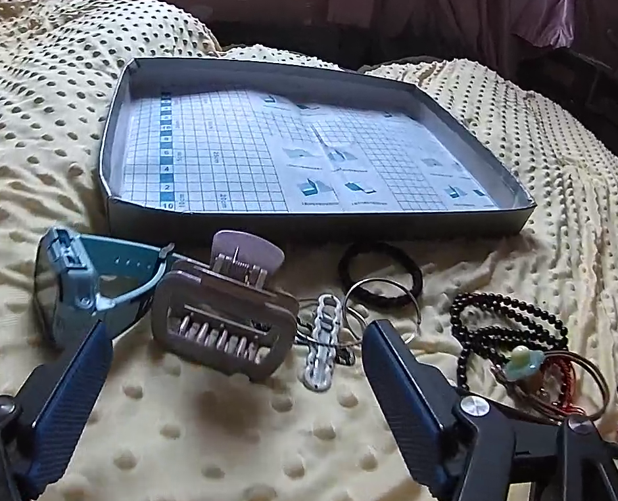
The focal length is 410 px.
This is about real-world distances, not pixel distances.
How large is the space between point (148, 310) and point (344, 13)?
1159 millimetres

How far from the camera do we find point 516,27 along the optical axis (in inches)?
46.78

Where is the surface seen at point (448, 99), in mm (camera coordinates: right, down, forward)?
(210, -212, 538)

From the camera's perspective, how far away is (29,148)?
0.707 feet

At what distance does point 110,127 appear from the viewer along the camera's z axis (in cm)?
26.1

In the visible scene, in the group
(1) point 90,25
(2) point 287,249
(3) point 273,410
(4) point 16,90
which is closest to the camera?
(3) point 273,410

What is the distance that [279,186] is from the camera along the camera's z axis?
0.983 ft

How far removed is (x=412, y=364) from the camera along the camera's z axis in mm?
99

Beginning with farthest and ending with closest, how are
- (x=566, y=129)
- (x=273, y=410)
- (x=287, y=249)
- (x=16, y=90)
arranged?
(x=566, y=129), (x=16, y=90), (x=287, y=249), (x=273, y=410)

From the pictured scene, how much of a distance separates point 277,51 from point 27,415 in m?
0.621

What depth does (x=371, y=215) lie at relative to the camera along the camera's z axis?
25.1cm

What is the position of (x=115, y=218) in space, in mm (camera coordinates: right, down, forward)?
(-106, -17, 206)

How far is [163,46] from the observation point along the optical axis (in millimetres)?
451

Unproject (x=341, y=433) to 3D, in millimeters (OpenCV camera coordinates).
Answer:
(16, 75, 154)

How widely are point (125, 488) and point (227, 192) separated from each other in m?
0.213

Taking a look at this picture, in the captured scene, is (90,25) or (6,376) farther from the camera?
(90,25)

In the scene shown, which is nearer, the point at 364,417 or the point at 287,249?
the point at 364,417

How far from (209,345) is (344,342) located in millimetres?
69

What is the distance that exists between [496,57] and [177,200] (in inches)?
49.73

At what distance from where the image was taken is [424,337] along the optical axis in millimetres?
217

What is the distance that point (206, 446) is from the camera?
0.133 meters

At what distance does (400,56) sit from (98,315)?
1244 millimetres
